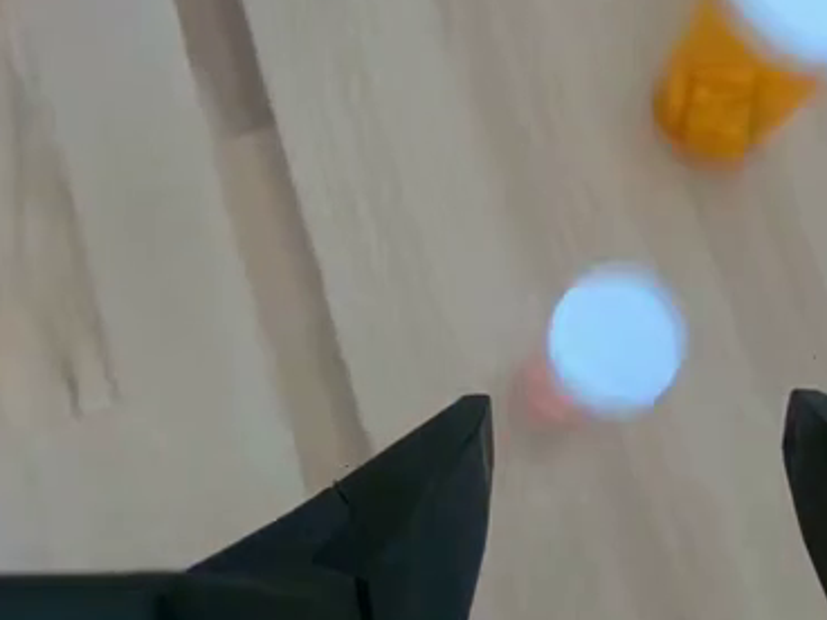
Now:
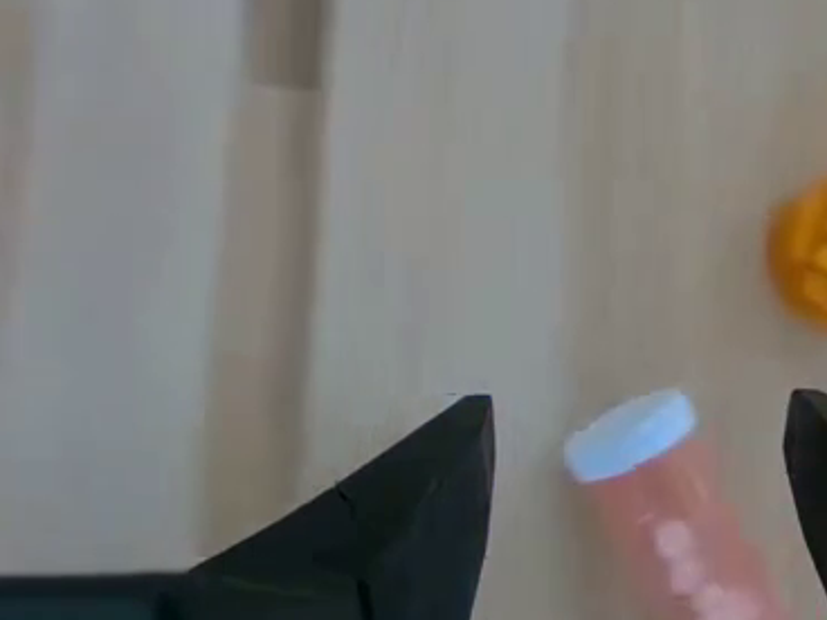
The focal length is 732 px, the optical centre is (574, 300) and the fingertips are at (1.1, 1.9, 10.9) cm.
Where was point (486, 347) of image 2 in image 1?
[470, 279]
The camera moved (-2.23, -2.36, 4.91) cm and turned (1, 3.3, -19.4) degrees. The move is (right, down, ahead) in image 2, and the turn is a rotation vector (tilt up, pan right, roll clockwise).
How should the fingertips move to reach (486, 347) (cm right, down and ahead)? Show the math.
Match in image 1: (470, 279)
Lens distortion: small
With the camera's turn undone = (470, 279) rotated by (-1, -3.3, 19.4) degrees = (438, 251)
Shift in y = 251 − 347 = -96 px
Pixels from centre = 251 − 300 = -49 px
Depth = (focal length × move down − pixels from centre × move ahead) ÷ shift = (732 × (-2.36) − (-49) × 4.91) ÷ (-96) = (-1727.52 − (-240.59)) ÷ (-96) = -1486.93 ÷ (-96) = 15.5 cm
Right of the camera = (x − centre x) × depth ÷ focal length = (486 − 574) × 15.5 ÷ 732 = -1.9 cm
Down from the camera = (y − centre y) × depth ÷ focal length = (347 − 300) × 15.5 ÷ 732 = 1.0 cm
From the fingertips = (right, down, depth) − fingertips = (-1.9, 1.0, 15.5) − (1.1, 1.9, 10.9) = (-3.0, -0.9, 4.6) cm
Between the fingers? no
